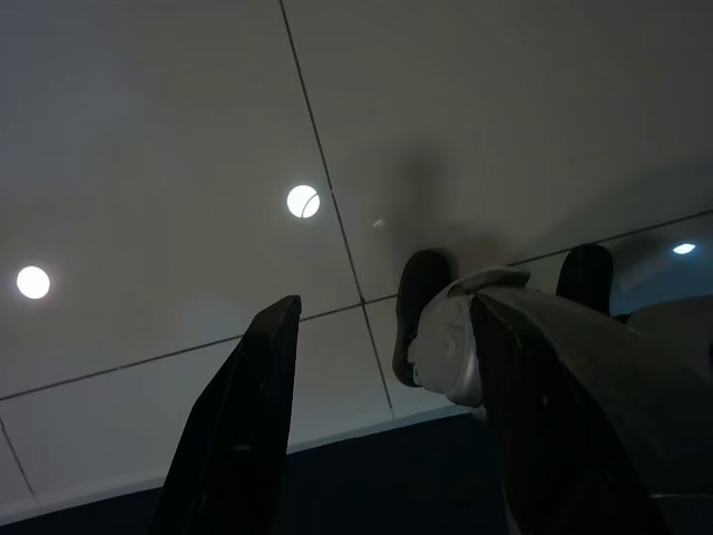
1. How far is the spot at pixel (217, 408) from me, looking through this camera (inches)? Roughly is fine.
Around 3 inches.
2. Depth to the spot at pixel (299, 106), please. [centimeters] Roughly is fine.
Around 57 centimeters.
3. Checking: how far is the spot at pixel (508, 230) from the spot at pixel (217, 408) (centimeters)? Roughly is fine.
Around 59 centimeters.
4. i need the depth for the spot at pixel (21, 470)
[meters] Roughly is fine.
Around 0.65 meters.
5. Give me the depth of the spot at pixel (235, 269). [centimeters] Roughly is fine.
Around 60 centimeters.
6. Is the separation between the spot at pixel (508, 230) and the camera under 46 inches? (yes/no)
Yes.
